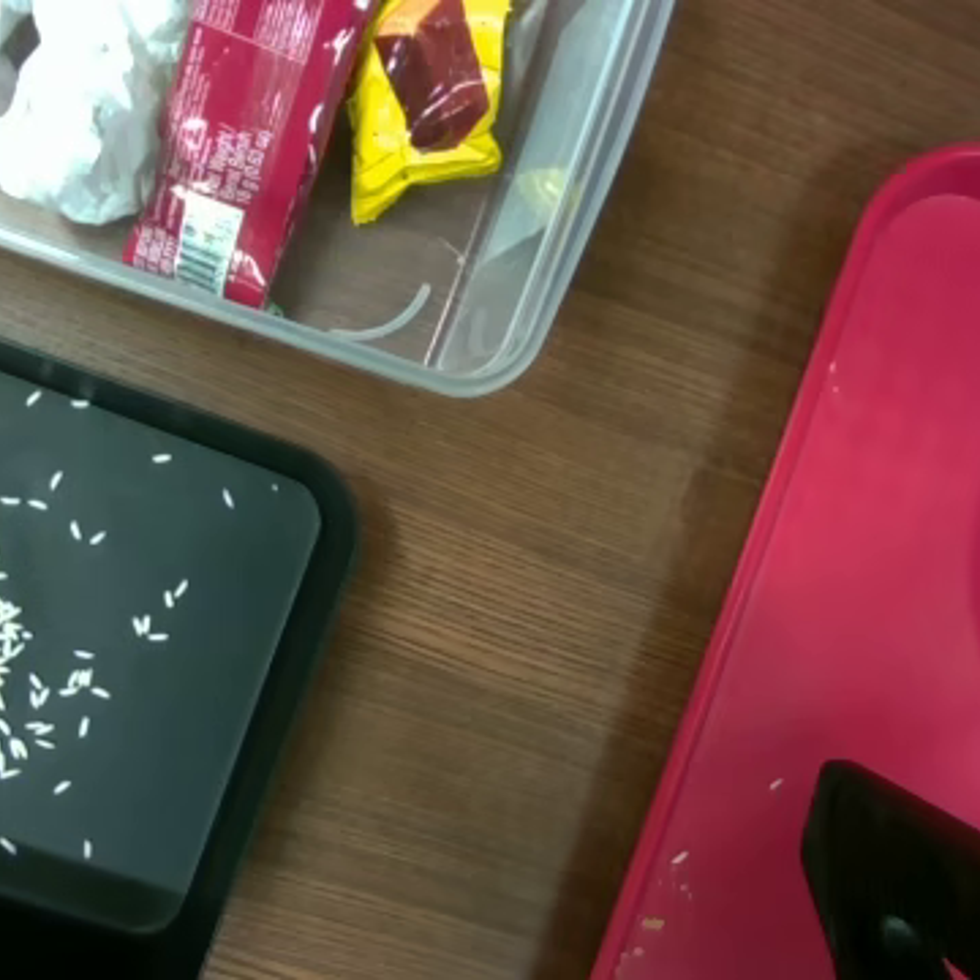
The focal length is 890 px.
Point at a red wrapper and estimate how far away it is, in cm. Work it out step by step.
Position in the image: (270, 50)
Opposite edges: (169, 109), (322, 157)
Apparent size = sqrt((322 - 169)^2 + (157 - 109)^2) = 160 px
Actual size ≈ 4.6 cm
Depth = focal length * actual size / apparent size = 890 * 4.6 / 160 = 25.6 cm
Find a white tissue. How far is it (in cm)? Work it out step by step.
Position in the image: (72, 145)
Opposite edges: (18, 86), (159, 117)
Apparent size = sqrt((159 - 18)^2 + (117 - 86)^2) = 144 px
Actual size ≈ 3.8 cm
Depth = focal length * actual size / apparent size = 890 * 3.8 / 144 = 23.5 cm
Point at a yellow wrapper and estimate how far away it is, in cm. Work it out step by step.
Position in the image: (423, 107)
Opposite edges: (349, 111), (496, 111)
Apparent size = 496 - 349 = 147 px
Actual size ≈ 4.6 cm
Depth = focal length * actual size / apparent size = 890 * 4.6 / 147 = 27.9 cm
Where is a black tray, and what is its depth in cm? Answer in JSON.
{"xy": [47, 921], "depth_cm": 29.2}
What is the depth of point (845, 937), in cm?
8.8
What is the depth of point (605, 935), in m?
0.318
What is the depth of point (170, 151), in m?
0.260
